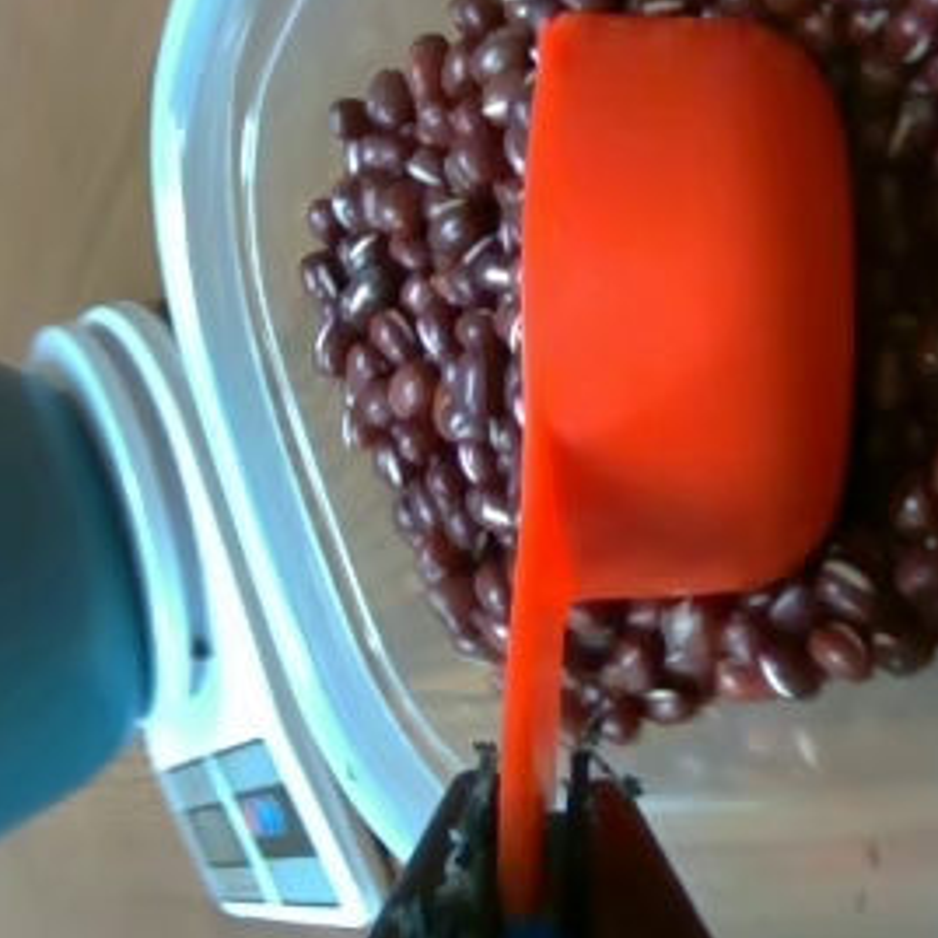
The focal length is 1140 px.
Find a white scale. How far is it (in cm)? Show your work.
Location: (288, 859)
Endpoints: (70, 324), (315, 923)
Apparent span = sqrt((315 - 70)**2 + (923 - 324)**2) = 647 px
True span ~ 20.6 cm
Distance = focal length * true span / apparent span = 1140 * 20.6 / 647 = 36.3 cm
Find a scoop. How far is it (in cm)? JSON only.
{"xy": [687, 264], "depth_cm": 9.8}
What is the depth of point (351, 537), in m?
0.16
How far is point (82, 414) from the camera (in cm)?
35.1
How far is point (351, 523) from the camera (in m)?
0.16
